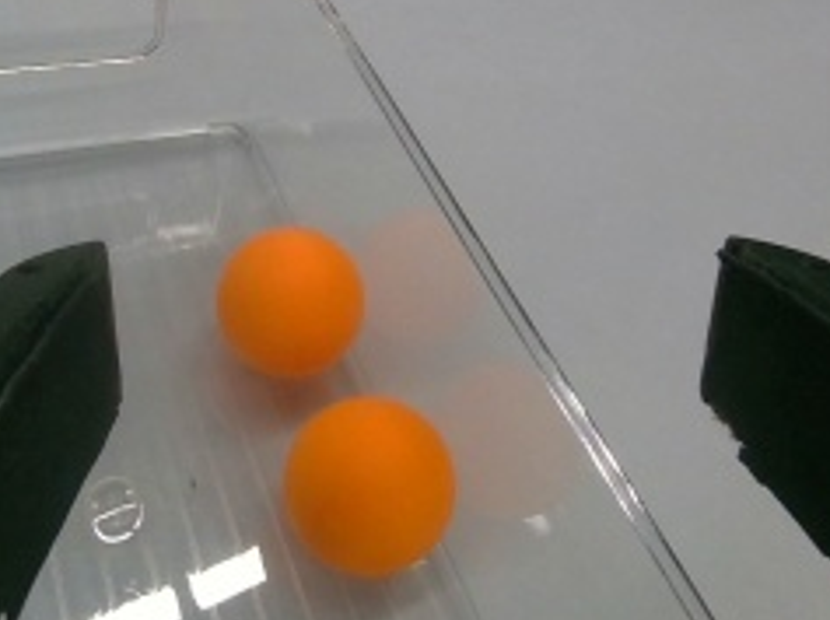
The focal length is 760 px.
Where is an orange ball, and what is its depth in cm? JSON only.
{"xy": [369, 471], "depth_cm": 16.6}
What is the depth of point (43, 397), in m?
0.076
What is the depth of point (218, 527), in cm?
19.1
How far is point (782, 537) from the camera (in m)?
0.225
